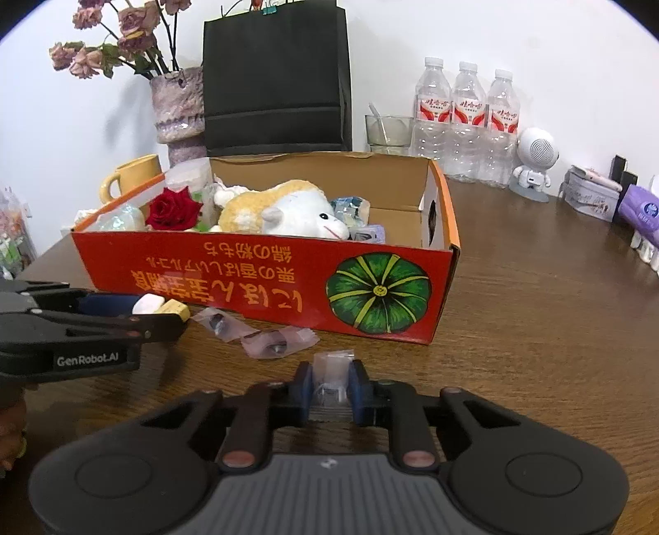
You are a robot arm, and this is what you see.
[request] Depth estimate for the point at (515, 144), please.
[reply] 0.426 m
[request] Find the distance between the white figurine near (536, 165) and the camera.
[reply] 0.423 m
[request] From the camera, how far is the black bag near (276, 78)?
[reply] 0.399 m
